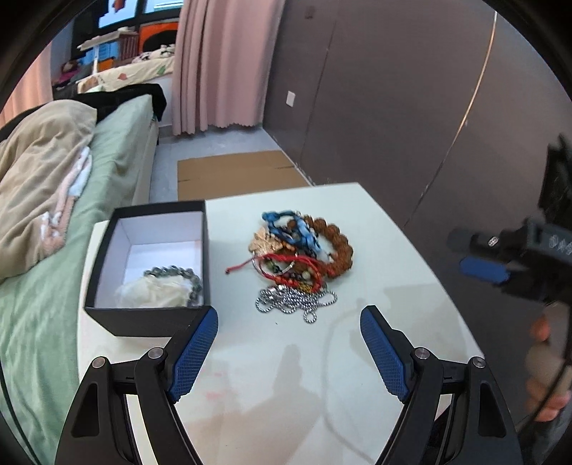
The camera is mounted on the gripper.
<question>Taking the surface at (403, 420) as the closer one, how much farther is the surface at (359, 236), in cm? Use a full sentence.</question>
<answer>In this image, the surface at (359, 236) is behind the surface at (403, 420) by roughly 23.5 centimeters.</answer>
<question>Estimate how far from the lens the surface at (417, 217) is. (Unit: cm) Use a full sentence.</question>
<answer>From where the picture was taken, the surface at (417, 217) is about 58.4 centimeters away.</answer>
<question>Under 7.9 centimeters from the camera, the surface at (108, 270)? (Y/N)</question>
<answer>N</answer>
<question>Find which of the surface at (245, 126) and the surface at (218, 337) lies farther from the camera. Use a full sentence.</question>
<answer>Seen from the camera, of the surface at (245, 126) and the surface at (218, 337) the further one is the surface at (245, 126).</answer>
